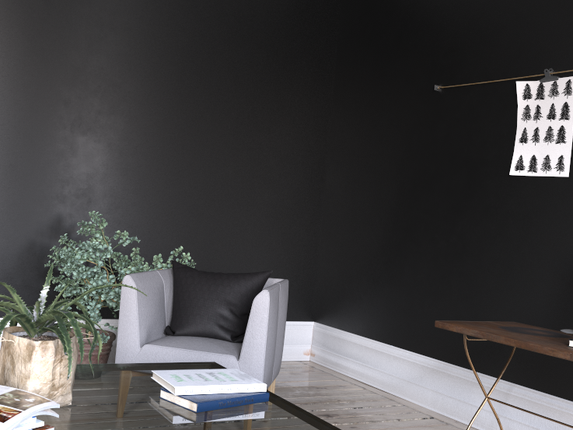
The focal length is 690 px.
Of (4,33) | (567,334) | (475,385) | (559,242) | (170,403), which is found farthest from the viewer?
(4,33)

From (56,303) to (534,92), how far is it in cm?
315

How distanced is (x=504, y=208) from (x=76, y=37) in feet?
10.3

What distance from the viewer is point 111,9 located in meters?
4.97

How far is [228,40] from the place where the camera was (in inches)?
214

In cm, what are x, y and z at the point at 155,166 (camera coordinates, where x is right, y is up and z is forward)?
(-99, 36, 517)

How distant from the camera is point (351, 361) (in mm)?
5370

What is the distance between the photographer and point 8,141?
15.2ft

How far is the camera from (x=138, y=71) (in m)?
5.08

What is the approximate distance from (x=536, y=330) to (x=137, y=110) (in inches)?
124

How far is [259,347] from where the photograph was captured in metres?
3.41

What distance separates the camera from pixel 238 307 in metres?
3.80

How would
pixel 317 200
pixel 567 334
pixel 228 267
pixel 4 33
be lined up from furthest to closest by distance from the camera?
pixel 317 200 → pixel 228 267 → pixel 4 33 → pixel 567 334

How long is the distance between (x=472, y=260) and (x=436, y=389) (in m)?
0.89

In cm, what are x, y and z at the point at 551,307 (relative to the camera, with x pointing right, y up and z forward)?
(146, -51, 388)

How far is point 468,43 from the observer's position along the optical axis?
4.60m

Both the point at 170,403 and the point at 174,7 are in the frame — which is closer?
the point at 170,403

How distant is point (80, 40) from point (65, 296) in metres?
1.82

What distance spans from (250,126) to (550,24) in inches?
94.1

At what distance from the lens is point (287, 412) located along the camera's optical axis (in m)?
2.06

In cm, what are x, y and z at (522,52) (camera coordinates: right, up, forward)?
(140, 97, 421)

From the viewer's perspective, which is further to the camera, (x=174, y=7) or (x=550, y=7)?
(x=174, y=7)

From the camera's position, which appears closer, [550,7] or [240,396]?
[240,396]
